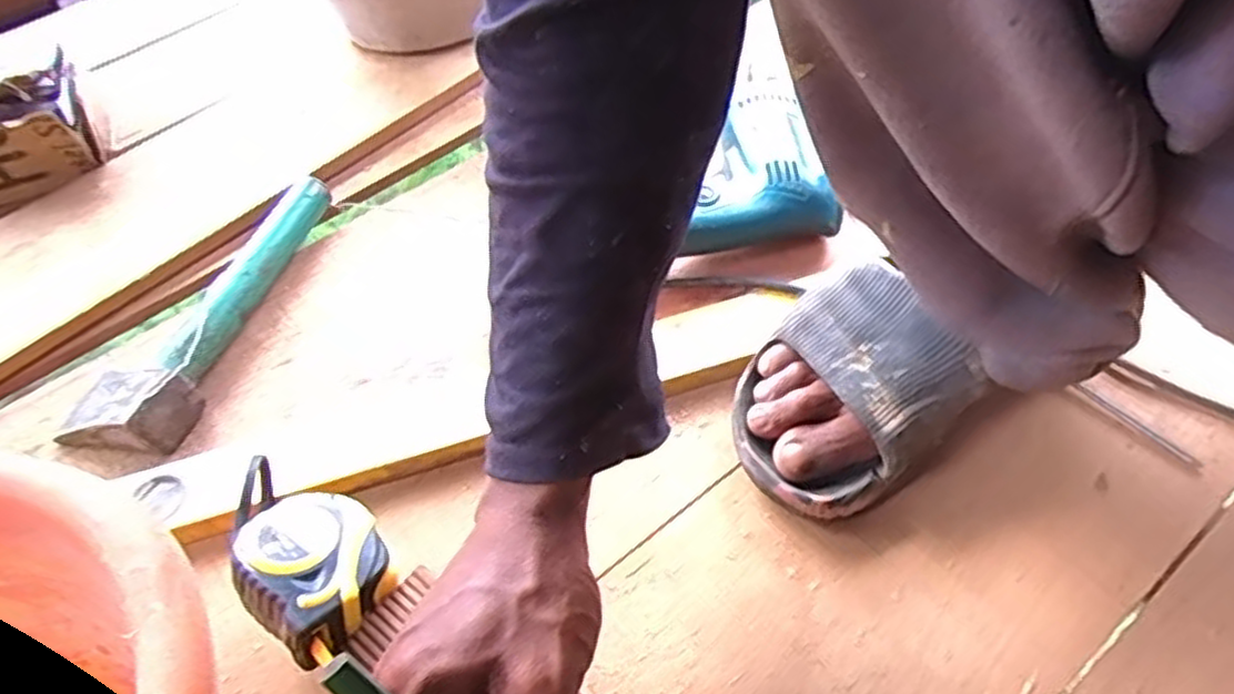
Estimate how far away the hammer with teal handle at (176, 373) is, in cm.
58.9
